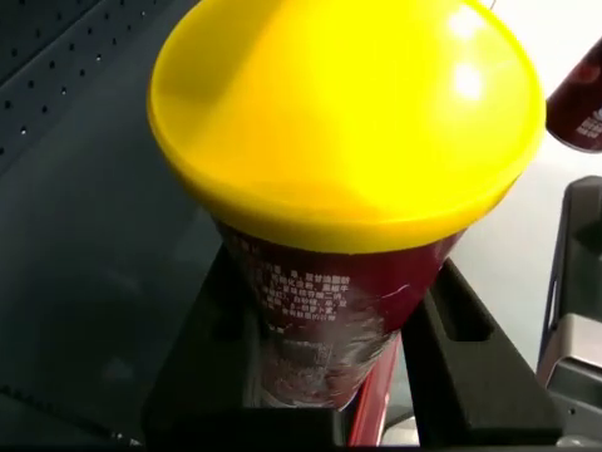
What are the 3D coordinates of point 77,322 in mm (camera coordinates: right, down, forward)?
(-138, 59, 252)

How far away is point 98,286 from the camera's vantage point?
0.869ft

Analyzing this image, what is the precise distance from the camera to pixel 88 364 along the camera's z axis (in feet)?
0.784

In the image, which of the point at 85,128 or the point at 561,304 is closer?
the point at 85,128

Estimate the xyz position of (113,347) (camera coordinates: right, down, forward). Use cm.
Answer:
(-11.3, 7.3, 24.6)

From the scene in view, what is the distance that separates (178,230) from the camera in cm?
29.3

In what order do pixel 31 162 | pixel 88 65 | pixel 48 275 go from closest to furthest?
pixel 48 275 → pixel 31 162 → pixel 88 65

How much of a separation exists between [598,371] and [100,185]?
1.558 ft

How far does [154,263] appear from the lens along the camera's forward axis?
277 millimetres

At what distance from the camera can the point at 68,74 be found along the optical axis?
13.82 inches

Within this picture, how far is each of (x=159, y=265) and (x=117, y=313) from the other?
0.040 metres

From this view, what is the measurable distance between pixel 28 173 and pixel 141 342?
6.61 inches

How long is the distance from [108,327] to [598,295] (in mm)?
478

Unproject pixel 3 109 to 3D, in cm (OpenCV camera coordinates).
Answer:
(-21.8, -8.5, 30.0)

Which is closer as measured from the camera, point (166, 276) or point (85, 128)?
point (166, 276)

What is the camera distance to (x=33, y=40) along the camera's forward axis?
312mm

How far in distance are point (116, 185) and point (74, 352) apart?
126 mm

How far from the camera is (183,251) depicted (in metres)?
0.284

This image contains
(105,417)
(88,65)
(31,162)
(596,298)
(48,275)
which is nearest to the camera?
(105,417)

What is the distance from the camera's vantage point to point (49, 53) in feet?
1.075

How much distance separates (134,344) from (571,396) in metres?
0.413

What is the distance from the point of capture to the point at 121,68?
39.2cm

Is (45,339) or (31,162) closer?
(45,339)
